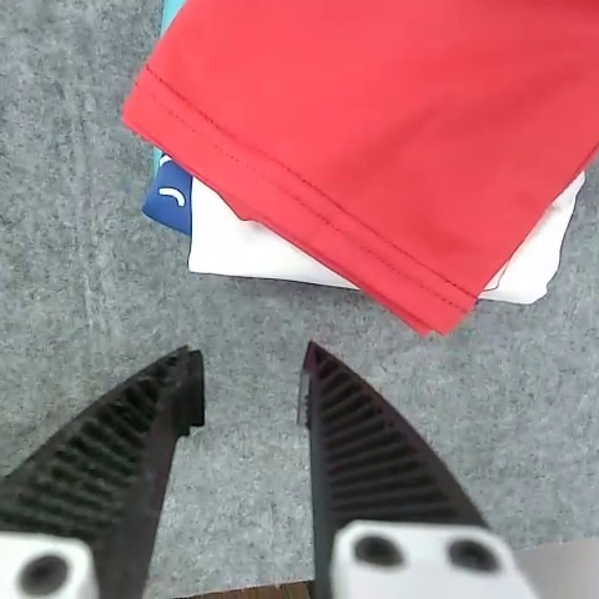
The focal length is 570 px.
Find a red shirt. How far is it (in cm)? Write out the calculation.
Location: (394, 139)
Edges: (161, 167), (584, 167)
Apparent size = 584 - 161 = 423 px
Real size ≈ 15.3 cm
Depth = focal length · real size / apparent size = 570 · 15.3 / 423 = 20.6 cm
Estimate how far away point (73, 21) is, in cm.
23.4
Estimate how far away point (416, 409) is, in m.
0.305
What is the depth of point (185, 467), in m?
0.291
